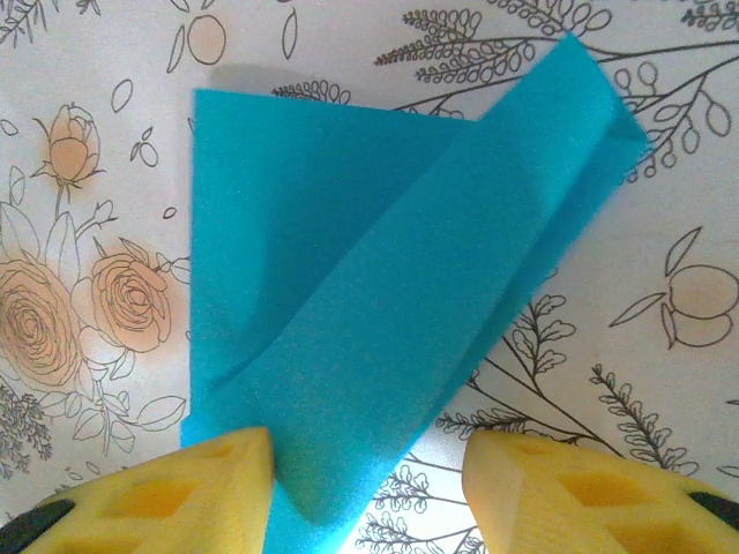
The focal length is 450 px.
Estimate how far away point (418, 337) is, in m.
0.083
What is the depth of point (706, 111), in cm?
6.4
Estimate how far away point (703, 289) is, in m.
0.069
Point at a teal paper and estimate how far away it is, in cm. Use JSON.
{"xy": [373, 245], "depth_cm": 8.3}
